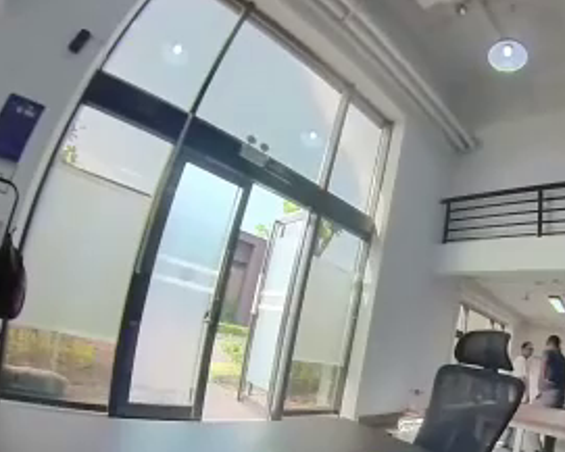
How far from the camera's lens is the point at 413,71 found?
3873 mm

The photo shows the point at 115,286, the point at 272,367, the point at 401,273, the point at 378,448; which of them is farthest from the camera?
the point at 401,273

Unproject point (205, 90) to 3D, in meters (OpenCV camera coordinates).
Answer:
(-0.774, -1.318, 3.162)

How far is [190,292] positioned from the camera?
284.5 centimetres

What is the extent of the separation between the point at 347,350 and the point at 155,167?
2866 millimetres

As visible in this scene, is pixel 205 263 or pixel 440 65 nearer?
pixel 205 263

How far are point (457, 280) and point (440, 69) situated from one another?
3574 mm

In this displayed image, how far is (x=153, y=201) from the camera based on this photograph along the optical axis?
2.784 m

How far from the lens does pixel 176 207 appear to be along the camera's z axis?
9.558ft

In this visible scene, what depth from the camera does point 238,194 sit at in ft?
10.592

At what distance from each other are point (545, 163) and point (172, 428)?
4.916 metres

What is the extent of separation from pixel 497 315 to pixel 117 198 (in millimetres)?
6181

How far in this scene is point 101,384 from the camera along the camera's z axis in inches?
91.54

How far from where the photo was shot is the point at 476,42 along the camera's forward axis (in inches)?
157.02

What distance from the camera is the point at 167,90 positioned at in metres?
2.995

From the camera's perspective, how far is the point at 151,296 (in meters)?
2.668

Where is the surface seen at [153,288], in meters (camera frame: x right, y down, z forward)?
(-1.114, 0.495, 2.695)

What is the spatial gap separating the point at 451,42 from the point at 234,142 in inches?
145.26

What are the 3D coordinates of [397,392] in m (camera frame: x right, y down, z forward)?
(1.439, 2.184, 3.542)

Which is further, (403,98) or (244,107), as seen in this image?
(403,98)

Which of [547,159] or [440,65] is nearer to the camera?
[547,159]

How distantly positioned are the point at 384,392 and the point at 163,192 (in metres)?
3.338

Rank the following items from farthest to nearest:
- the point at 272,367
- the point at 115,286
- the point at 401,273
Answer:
the point at 401,273 → the point at 272,367 → the point at 115,286
